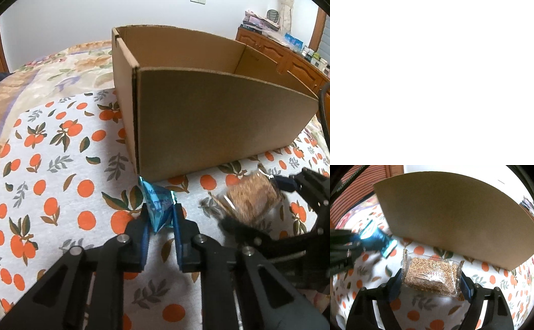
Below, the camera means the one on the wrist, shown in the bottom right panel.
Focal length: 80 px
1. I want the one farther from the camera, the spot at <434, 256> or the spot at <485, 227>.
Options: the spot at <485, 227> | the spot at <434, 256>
the spot at <434, 256>
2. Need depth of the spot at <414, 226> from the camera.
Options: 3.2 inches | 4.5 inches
4.5 inches
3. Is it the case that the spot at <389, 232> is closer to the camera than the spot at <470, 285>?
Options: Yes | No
No
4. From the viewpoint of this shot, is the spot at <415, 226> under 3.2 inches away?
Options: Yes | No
No
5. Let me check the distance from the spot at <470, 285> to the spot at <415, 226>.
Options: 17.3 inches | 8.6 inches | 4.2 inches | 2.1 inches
4.2 inches
